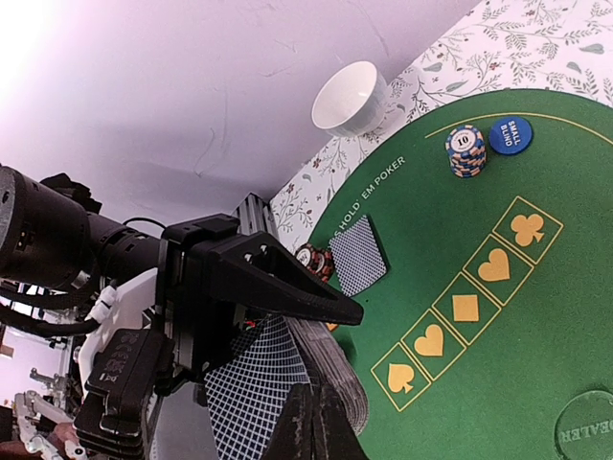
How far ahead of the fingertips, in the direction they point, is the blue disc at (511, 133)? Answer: 23.0 centimeters
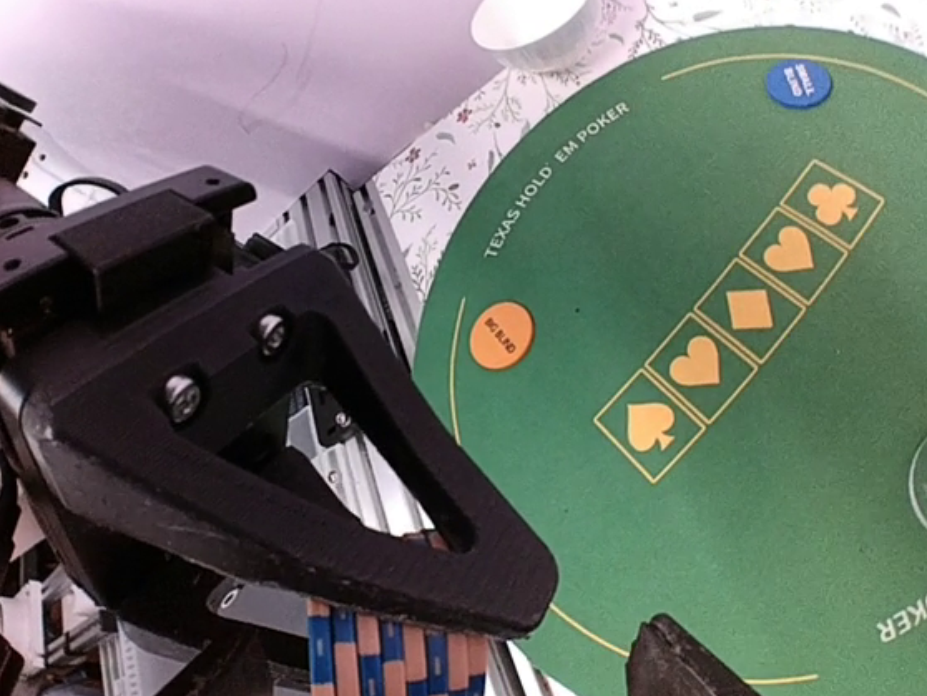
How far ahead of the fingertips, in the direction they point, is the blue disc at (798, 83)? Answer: 29.7 centimeters
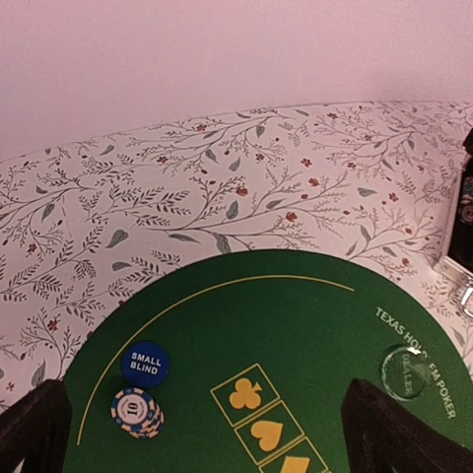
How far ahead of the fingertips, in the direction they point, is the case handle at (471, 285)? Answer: 21.1 centimeters
